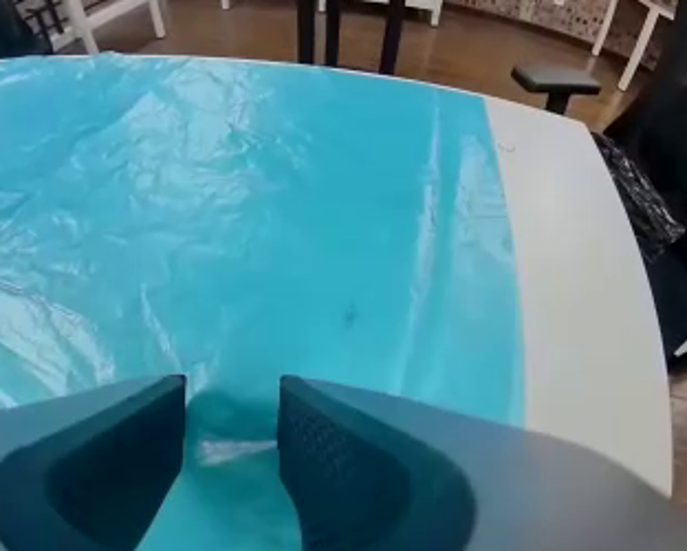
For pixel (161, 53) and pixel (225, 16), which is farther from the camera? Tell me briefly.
Seen from the camera, of pixel (161, 53) and pixel (225, 16) the further one is pixel (225, 16).
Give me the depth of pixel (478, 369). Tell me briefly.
Pixel (478, 369) lies at roughly 13 cm from the camera.
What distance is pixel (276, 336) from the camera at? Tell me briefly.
The camera sees pixel (276, 336) at a depth of 13 cm.
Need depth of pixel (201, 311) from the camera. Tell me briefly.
Looking through the camera, pixel (201, 311) is about 13 cm away.
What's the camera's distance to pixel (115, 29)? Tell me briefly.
The camera sees pixel (115, 29) at a depth of 204 cm.
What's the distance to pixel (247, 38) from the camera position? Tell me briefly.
From the viewpoint of this photo, pixel (247, 38) is 195 cm away.
